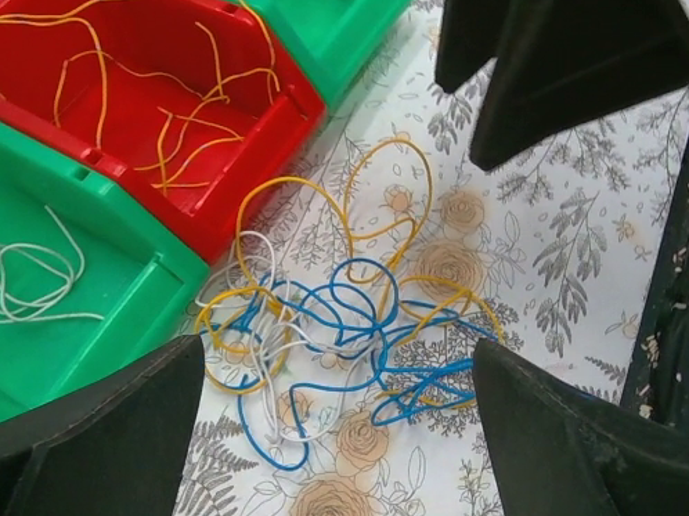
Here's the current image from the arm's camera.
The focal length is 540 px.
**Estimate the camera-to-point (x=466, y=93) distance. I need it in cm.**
37.1 cm.

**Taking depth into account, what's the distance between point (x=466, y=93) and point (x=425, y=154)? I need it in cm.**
5.9 cm.

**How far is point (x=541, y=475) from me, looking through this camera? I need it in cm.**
9.9 cm.

